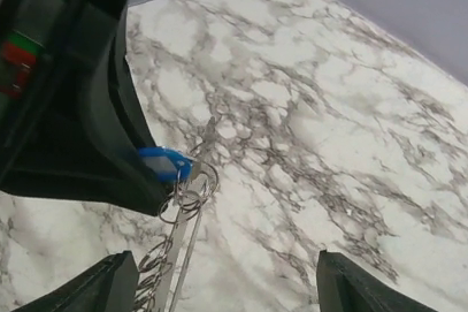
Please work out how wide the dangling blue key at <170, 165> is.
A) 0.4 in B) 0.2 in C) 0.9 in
C
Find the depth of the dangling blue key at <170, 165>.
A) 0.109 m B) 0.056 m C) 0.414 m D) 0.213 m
D
